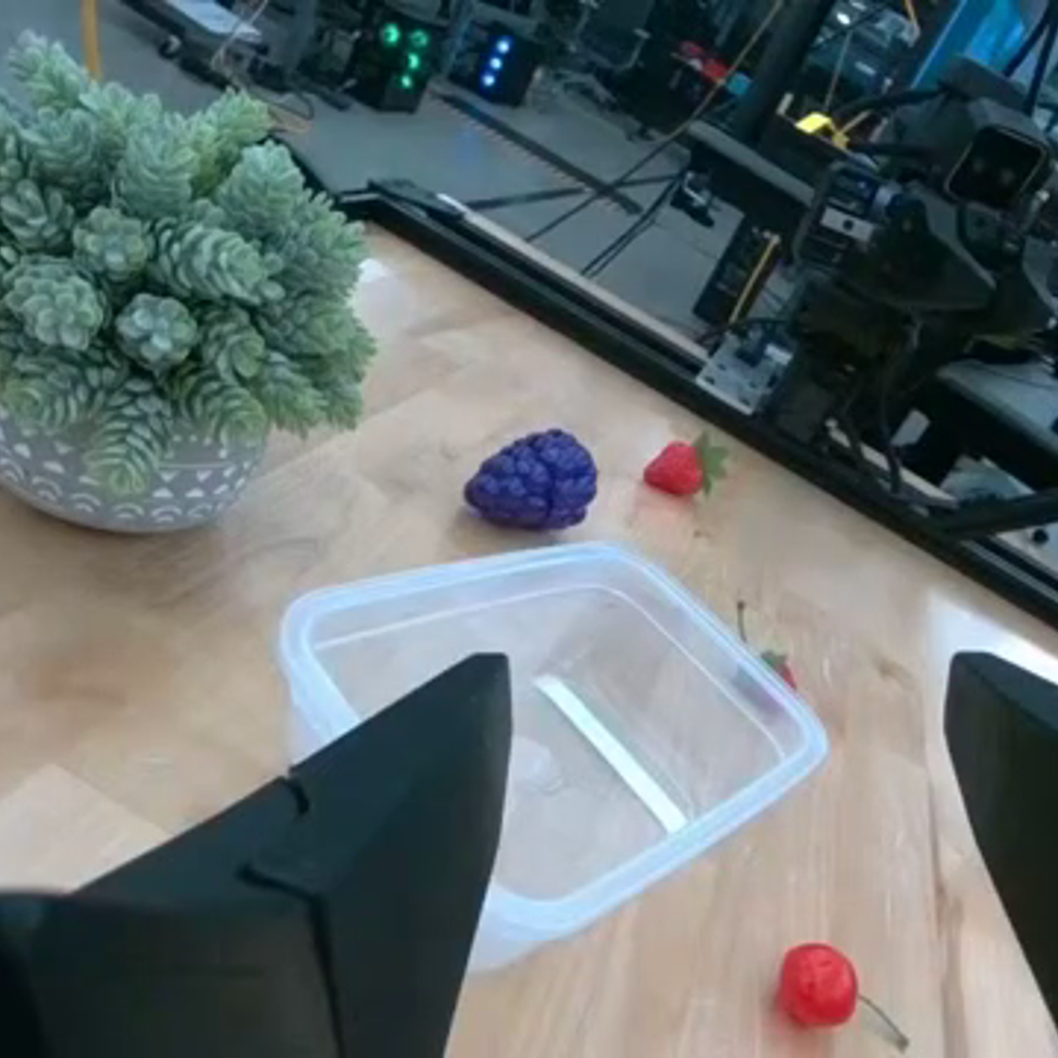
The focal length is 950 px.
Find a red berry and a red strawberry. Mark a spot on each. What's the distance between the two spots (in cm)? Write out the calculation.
Red berry: pixel (815, 997), depth ≈ 29.3 cm
Red strawberry: pixel (686, 471), depth ≈ 59.2 cm
Gap across the image ≈ 18.6 cm
Depth gap = 59.2 − 29.3 = 29.9 cm
Distance = √(gap across the image² + depth gap²) = √(18.6² + 29.9²) = 35.2 cm
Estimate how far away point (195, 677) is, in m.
0.298
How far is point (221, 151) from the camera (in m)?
0.311
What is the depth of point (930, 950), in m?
0.358
